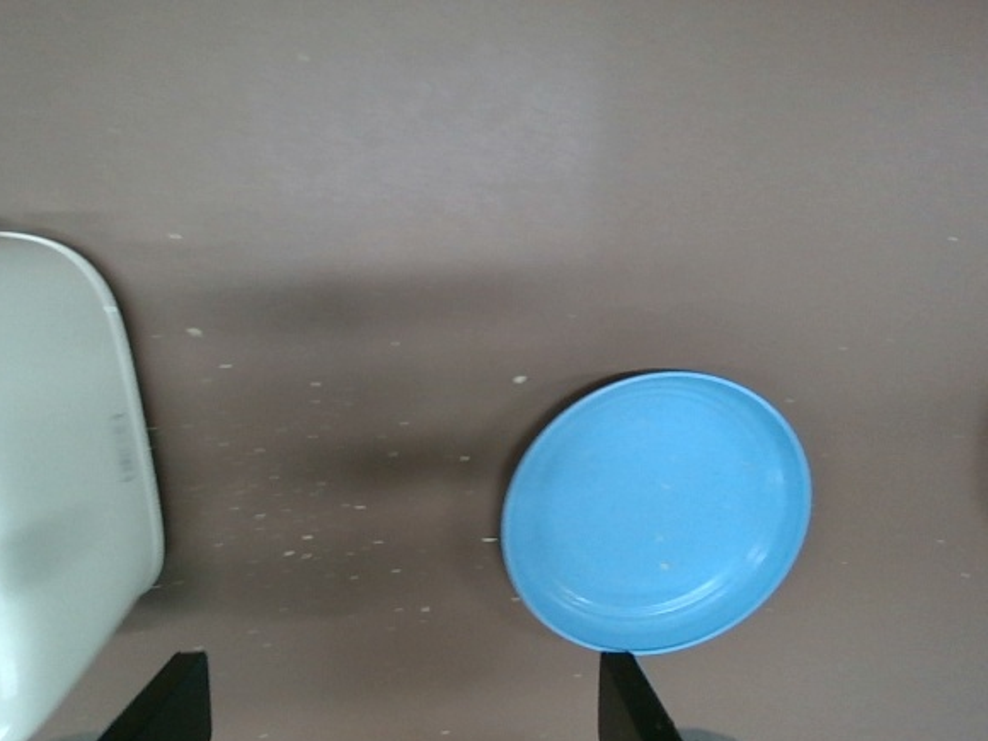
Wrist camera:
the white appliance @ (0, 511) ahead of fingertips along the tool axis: 9.7 centimeters
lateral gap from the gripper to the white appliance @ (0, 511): 16.8 centimeters left
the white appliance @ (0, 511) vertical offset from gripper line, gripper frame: 1.6 centimeters up
